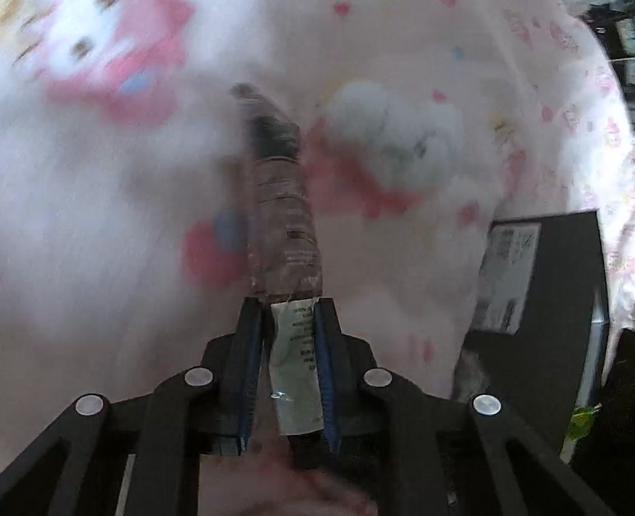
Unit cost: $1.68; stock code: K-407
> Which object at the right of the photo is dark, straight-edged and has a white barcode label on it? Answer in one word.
Box
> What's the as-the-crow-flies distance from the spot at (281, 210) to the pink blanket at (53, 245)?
approximately 7.5 cm
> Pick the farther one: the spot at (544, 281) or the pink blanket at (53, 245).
the spot at (544, 281)
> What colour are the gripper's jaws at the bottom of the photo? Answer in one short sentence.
The gripper's jaws are mostly black.
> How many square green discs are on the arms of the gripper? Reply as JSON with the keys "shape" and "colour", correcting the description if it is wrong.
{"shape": "round", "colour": "light grey"}
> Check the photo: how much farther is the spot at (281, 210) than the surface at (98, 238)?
approximately 2.2 cm
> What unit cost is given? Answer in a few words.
$1.68 per unit
